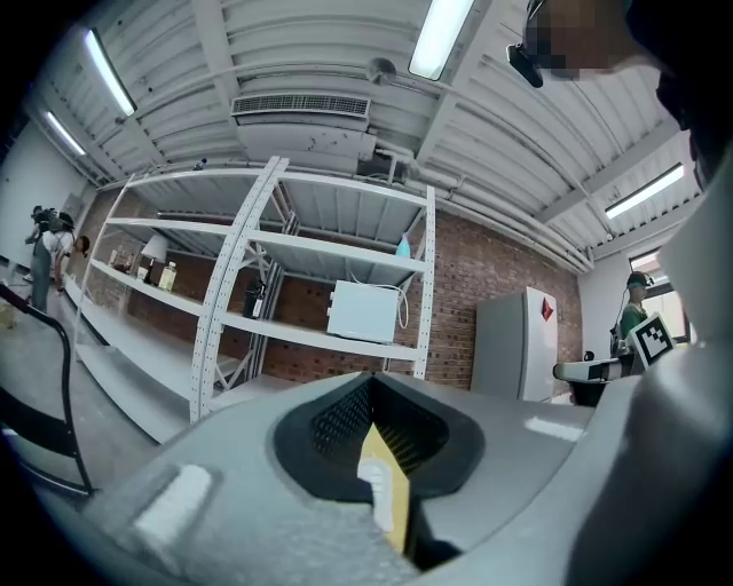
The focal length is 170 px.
Measured from the camera, pixel (267, 213) is 1.22 meters away.
Measured from the camera, pixel (290, 145) is 1.22 meters away.
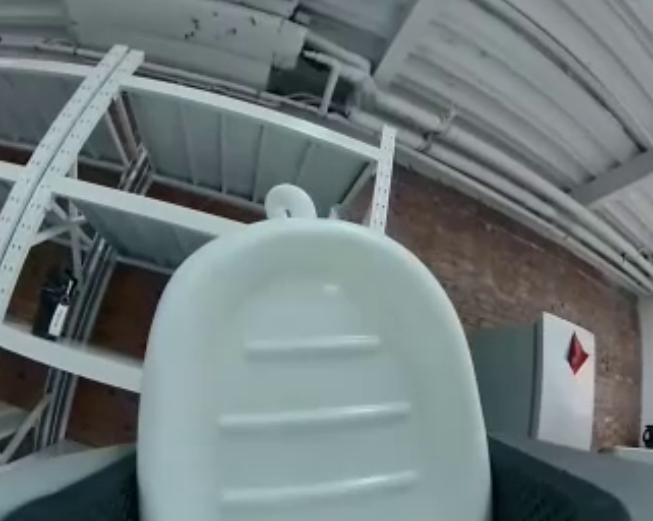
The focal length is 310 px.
Measured from the camera, pixel (584, 312) is 2.17 meters away.
Measured from the camera, pixel (222, 208) is 1.38 meters away.
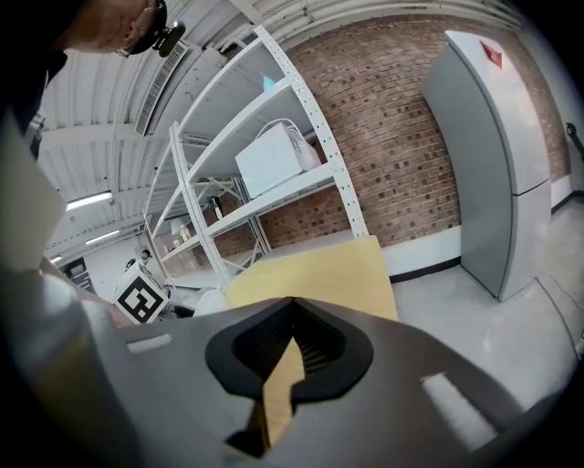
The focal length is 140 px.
Measured from the camera, pixel (338, 219) is 1.12 meters away.
Measured from the camera, pixel (240, 132) is 0.61 meters away.
